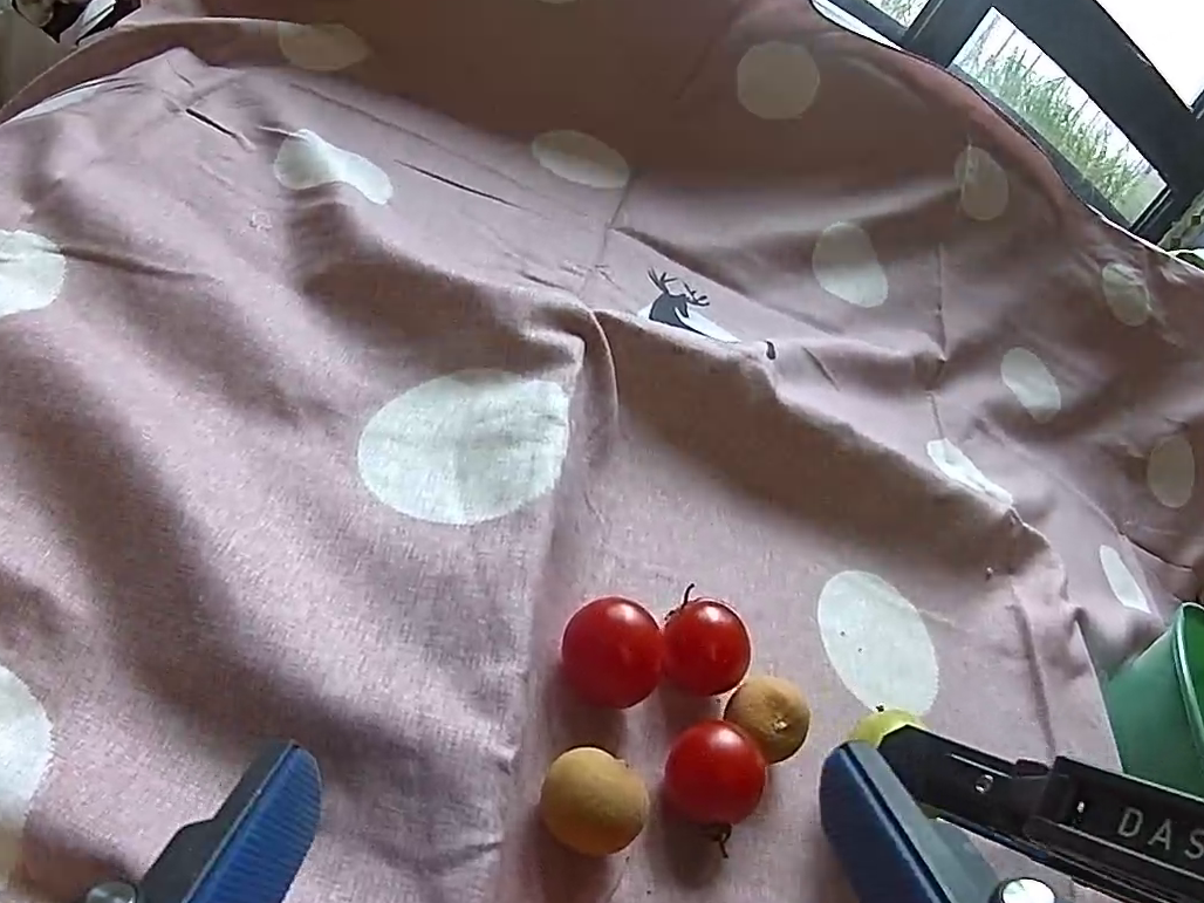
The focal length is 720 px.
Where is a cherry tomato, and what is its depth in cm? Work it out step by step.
Pixel: (613, 641)
Opposite edges: (611, 596), (611, 706)
Apparent span = 706 - 596 = 110 px
True span ~ 3.0 cm
Depth = focal length * true span / apparent span = 720 * 3.0 / 110 = 19.6 cm
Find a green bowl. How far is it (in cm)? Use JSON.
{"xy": [1178, 731], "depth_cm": 21.8}
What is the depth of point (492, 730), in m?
0.148
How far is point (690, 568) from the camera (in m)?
0.249
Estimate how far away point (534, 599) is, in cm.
17.4
